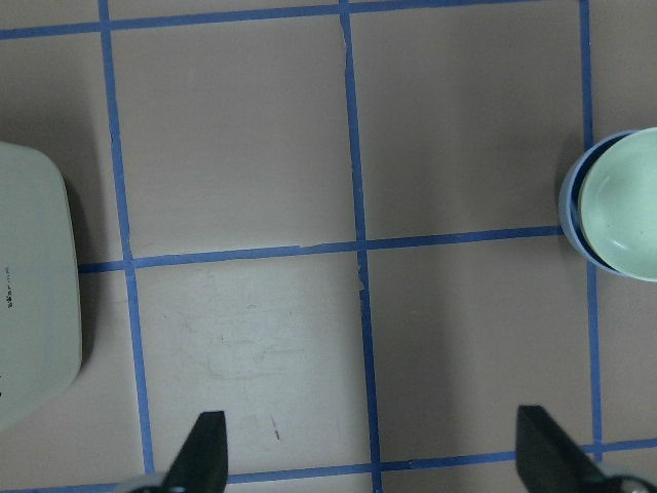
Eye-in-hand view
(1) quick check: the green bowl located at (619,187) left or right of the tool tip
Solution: right
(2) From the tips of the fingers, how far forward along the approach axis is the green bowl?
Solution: 328 mm
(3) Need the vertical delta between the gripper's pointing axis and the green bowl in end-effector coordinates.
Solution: up by 82 mm
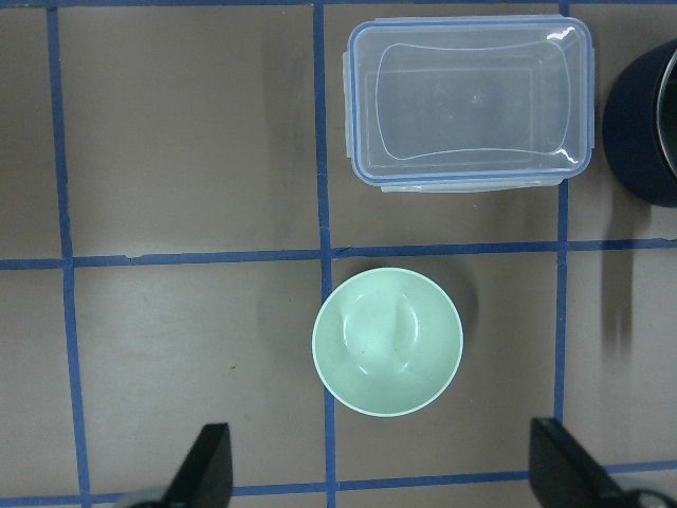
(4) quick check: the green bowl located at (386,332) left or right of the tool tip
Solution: right
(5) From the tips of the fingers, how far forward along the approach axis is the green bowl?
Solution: 316 mm
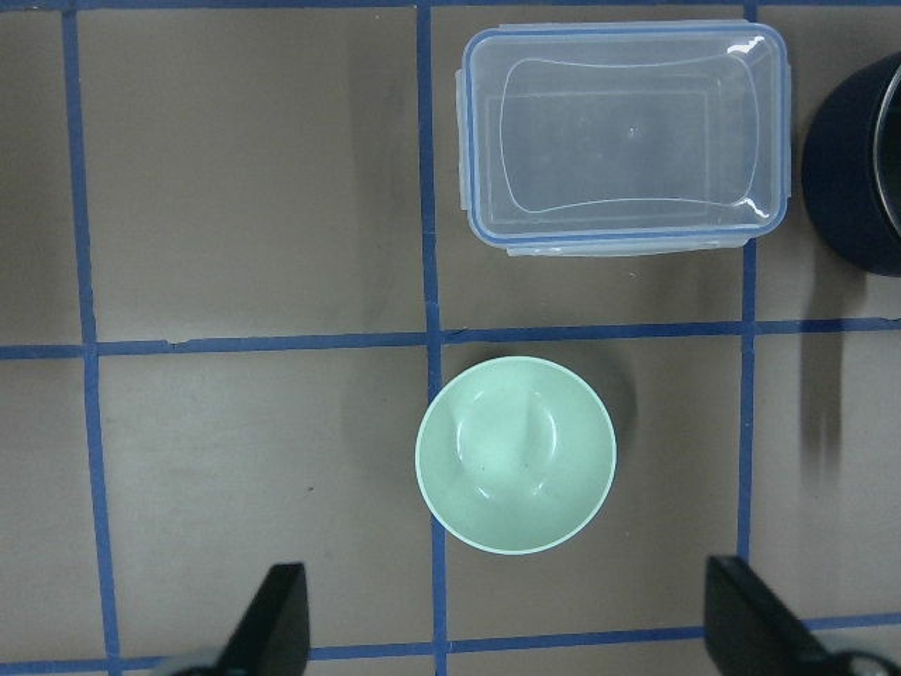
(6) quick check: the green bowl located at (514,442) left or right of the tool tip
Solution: right
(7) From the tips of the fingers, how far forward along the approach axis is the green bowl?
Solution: 316 mm
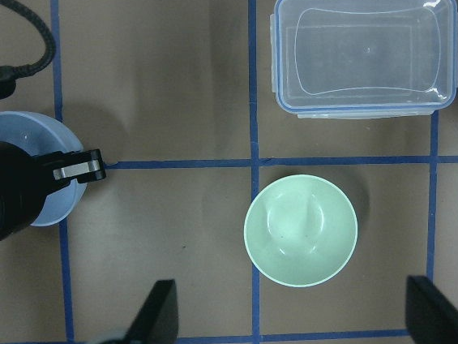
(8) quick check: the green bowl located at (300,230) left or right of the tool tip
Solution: right
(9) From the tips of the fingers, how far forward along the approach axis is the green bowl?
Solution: 321 mm
